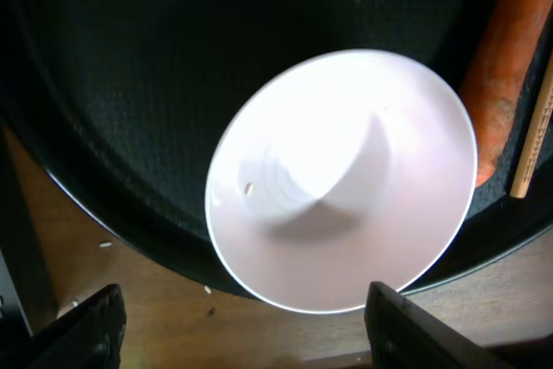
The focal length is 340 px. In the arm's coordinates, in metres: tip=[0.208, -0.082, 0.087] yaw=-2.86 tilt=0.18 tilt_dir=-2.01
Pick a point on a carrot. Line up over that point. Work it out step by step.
Carrot: at (490, 89)
Going straight down, the gripper lands at: (229, 212)
Error right in the image ≈ 0.127 m
Error up in the image ≈ 0.054 m
Image right, in the arm's axes = (cos(yaw), sin(yaw)) = (cos(-2.86), sin(-2.86)) = (-0.961, -0.278)
Image up, in the arm's axes = (-sin(yaw), cos(yaw)) = (0.278, -0.961)
Move = error right * image right + error up * image up = 0.127 * (-0.961, -0.278) + 0.054 * (0.278, -0.961) = (-0.107, -0.087) m
New position = tip + move = (0.208, -0.082) + (-0.107, -0.087) = (0.101, -0.169) m
Length of the move = sqrt((-0.107)^2 + (-0.087)^2) = 0.138 m
Lined up already (within 0.02 m)? 0.138 >= 0.02, so no
